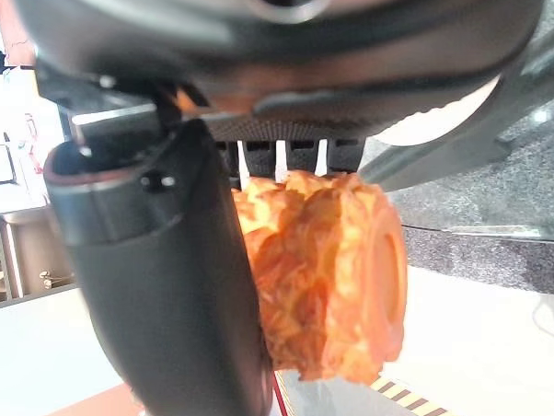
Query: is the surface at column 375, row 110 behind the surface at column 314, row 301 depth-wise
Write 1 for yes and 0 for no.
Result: 0
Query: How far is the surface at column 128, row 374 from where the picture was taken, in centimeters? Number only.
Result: 6.4
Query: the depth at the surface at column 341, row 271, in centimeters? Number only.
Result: 9.5
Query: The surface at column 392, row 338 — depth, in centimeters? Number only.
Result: 10.5
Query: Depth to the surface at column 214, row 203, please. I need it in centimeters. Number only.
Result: 6.5
